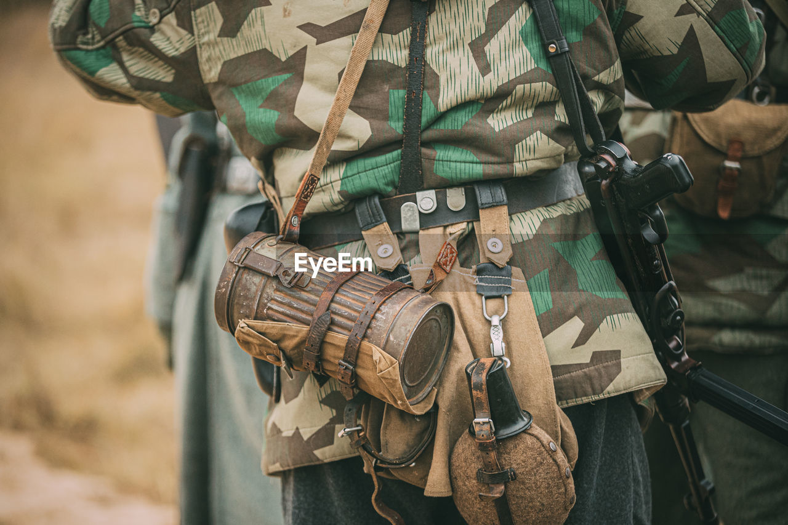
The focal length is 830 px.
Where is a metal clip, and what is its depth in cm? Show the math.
Position in the image: (497, 330)
Edges: (486, 297), (506, 367)
Apparent span = √((506 - 486)² + (367 - 297)²) = 73 px
Actual span ≈ 7.8 cm
Distance from the camera = focal length × actual span / apparent span = 830 × 7.8 / 73 = 88.7 cm
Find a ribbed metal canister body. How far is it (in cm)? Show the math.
Position in the image: (298, 303)
Edges: (225, 268), (447, 348)
Apparent span = √((447 - 225)² + (348 - 268)²) = 236 px
Actual span ≈ 24.8 cm
Distance from the camera = focal length × actual span / apparent span = 830 × 24.8 / 236 = 87.2 cm
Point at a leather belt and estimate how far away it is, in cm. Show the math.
Position in the image: (442, 213)
Edges: (300, 235), (579, 183)
Apparent span = √((579 - 300)² + (235 - 183)²) = 284 px
Actual span ≈ 32.7 cm
Distance from the camera = focal length × actual span / apparent span = 830 × 32.7 / 284 = 95.6 cm
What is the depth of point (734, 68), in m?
0.989
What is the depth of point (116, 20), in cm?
99.5
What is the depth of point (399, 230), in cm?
92.9
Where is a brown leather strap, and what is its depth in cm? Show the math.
Position in the image: (359, 334)
Edges: (340, 389), (390, 282)
Apparent span = √((390 - 340)² + (389 - 282)²) = 118 px
Actual span ≈ 12.1 cm
Distance from the camera = focal length × actual span / apparent span = 830 × 12.1 / 118 = 85.1 cm
